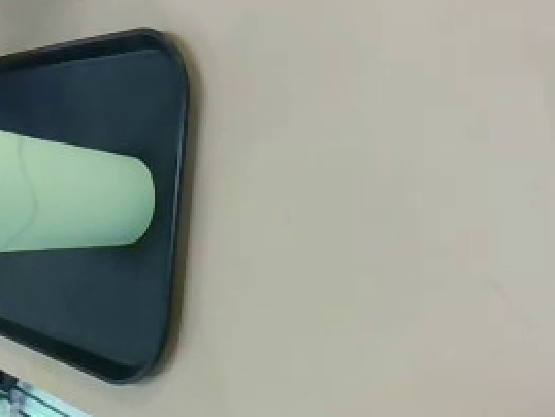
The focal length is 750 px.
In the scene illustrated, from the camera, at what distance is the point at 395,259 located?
1.323ft

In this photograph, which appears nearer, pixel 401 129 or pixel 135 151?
pixel 401 129

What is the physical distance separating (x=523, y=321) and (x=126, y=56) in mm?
361

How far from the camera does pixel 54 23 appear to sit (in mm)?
638

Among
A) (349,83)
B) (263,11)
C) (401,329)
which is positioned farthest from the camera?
(263,11)

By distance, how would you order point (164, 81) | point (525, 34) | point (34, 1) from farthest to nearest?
point (34, 1) → point (164, 81) → point (525, 34)

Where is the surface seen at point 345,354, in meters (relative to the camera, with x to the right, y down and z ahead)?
(0.040, 0.082, 0.420)

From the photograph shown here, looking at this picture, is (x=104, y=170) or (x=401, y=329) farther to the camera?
(x=104, y=170)

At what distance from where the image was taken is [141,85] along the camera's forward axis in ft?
1.803

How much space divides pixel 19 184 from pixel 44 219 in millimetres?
33

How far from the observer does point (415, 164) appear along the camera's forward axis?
398 millimetres

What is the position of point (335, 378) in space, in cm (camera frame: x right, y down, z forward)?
(3.5, 9.7, 42.3)

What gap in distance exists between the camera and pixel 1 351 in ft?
2.191

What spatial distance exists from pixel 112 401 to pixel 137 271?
0.107m

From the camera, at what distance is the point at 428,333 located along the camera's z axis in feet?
1.271

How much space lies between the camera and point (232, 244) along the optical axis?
0.483 m

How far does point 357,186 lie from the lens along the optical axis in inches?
16.62

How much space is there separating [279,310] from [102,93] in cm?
24.6

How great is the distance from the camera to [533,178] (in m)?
0.354

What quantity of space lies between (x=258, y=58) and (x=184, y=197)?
11.1 cm

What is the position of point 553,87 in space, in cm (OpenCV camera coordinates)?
(13.7, -5.9, 34.7)

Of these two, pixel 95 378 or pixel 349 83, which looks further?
pixel 95 378

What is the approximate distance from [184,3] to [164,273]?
7.65 inches
